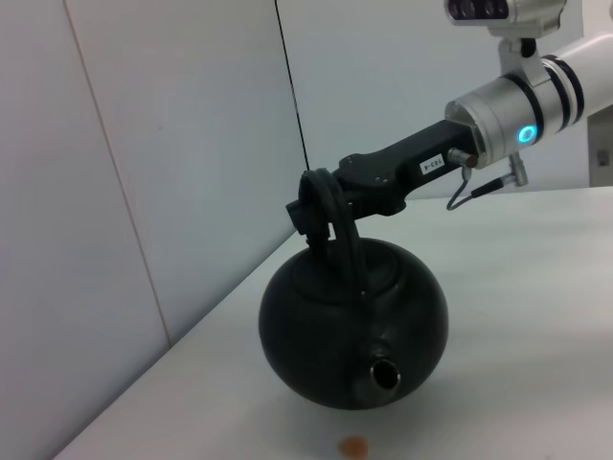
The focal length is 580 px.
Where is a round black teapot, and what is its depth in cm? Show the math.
Location: (354, 310)
Edges: (274, 370), (395, 245)
Apparent size = √((395 - 274)² + (370 - 245)²) = 174 px
Actual size ≈ 11.7 cm
Distance = focal length · actual size / apparent size = 580 · 11.7 / 174 = 39.0 cm
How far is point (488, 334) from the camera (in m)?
0.50
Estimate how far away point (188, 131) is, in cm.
65.3
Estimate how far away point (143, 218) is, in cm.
58.5
